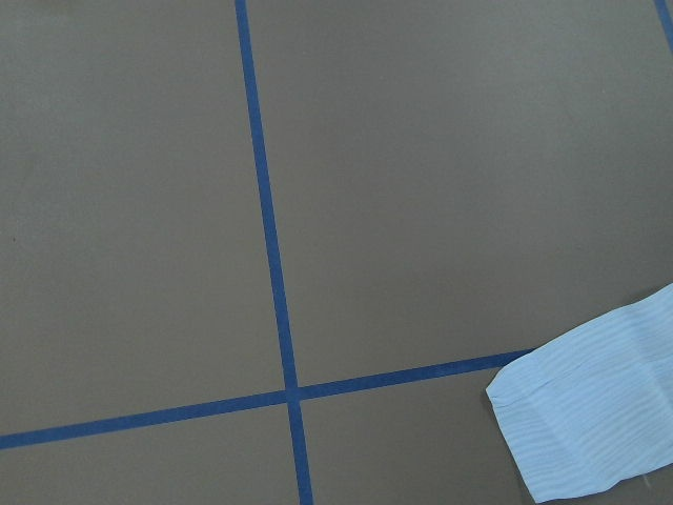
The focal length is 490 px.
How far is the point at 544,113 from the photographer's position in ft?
1.439

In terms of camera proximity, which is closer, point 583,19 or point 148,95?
point 148,95

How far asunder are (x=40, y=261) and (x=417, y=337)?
31.2cm

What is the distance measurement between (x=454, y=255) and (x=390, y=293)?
63mm

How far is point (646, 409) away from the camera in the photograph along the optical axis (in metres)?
0.388

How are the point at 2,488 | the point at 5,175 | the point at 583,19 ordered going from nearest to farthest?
the point at 2,488 → the point at 5,175 → the point at 583,19

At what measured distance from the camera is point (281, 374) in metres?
0.386

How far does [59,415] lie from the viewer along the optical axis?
37.4cm

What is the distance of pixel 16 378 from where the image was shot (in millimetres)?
378

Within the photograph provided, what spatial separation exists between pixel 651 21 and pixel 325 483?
1.671ft

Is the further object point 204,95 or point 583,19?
point 583,19

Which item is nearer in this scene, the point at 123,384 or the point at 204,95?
the point at 123,384

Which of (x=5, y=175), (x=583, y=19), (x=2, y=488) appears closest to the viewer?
(x=2, y=488)

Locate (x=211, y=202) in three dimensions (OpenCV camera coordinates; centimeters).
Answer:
(-10.5, -4.4, 41.1)

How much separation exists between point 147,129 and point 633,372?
45.2 centimetres

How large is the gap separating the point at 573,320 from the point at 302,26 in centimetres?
35.0

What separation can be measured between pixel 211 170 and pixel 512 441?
0.328 m

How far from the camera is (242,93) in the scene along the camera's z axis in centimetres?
43.2

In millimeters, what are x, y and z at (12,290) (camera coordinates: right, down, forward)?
(-261, 28, 391)

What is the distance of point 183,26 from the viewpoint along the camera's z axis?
17.42 inches

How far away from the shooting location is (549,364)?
393mm

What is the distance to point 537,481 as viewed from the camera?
0.375 m

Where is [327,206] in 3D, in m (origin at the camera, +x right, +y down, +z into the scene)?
(-0.008, -0.041, 0.414)
